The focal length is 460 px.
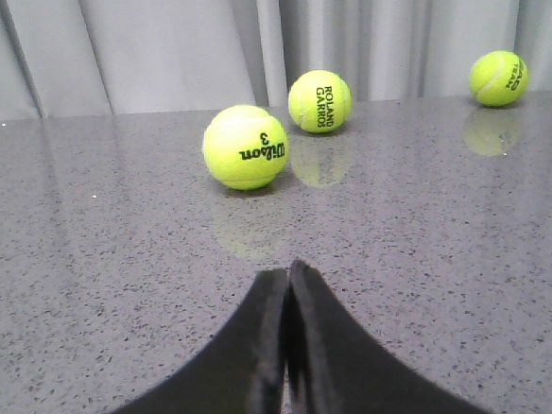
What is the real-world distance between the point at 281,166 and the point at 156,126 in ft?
0.880

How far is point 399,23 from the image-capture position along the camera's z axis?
1.946 ft

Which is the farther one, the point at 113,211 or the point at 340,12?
the point at 340,12

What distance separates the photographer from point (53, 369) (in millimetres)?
219

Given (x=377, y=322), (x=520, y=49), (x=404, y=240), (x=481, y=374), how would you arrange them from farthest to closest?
(x=520, y=49) → (x=404, y=240) → (x=377, y=322) → (x=481, y=374)

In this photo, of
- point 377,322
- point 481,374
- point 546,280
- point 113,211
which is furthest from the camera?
point 113,211

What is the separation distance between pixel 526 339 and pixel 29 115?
0.656 meters

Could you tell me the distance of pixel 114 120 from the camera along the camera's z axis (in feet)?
2.041

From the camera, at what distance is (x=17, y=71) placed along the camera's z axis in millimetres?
621

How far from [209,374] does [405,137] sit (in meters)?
0.449

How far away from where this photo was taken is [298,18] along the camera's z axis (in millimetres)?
610

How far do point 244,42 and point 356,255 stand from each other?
42.4cm

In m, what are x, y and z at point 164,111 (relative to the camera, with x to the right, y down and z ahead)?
(-0.154, -0.133, 0.645)

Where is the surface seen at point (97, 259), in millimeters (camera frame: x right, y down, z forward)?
(-114, 34, 304)

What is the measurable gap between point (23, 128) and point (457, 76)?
1.909 ft

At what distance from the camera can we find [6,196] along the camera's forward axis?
1.339ft

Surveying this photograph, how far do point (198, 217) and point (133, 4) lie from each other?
0.373 meters

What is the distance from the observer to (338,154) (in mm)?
450

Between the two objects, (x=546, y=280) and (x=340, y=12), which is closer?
(x=546, y=280)

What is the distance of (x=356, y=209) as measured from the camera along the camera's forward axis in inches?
13.47

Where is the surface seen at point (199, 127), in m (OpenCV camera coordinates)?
(-0.093, -0.098, 0.568)

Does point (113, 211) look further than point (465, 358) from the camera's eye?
Yes

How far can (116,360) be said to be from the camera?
0.220 meters
